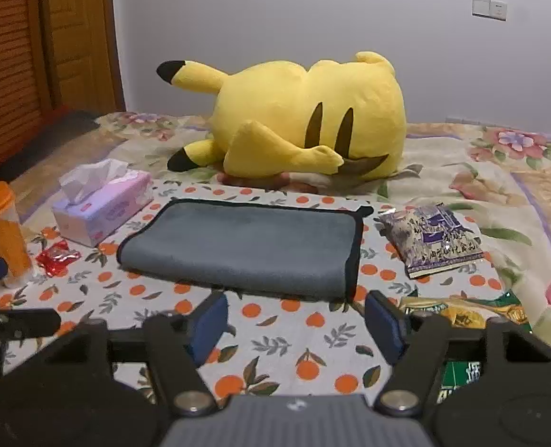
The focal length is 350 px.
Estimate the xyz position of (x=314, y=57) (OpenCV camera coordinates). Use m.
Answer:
(0.180, -0.796, 1.549)

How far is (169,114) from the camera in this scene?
75.74 inches

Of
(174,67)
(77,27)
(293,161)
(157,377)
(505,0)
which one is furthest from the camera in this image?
(77,27)

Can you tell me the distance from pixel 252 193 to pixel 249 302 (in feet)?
0.856

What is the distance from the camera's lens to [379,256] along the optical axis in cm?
43.9

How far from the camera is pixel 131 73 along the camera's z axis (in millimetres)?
1849

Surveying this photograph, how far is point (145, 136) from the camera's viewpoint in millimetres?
926

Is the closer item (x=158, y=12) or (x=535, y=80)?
(x=535, y=80)

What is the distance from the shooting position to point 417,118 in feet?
5.108

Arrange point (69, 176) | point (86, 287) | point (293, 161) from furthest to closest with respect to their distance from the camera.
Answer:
point (293, 161)
point (69, 176)
point (86, 287)

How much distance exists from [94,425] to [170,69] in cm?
75.1

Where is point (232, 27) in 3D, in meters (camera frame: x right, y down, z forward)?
(-0.227, -0.980, 1.565)

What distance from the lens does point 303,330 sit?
1.124 feet

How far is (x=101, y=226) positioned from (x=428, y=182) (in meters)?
0.592

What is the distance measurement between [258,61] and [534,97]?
55.27 inches

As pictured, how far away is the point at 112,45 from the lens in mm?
1707

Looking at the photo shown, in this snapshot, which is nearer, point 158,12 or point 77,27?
point 77,27

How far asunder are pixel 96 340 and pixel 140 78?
2.125 m

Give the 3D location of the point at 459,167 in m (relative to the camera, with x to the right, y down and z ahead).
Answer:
(0.403, -0.123, 0.693)

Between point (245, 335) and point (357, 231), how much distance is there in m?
0.208

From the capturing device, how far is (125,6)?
1623 millimetres

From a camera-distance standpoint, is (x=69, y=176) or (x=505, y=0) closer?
(x=69, y=176)

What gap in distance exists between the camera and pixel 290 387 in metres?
0.285
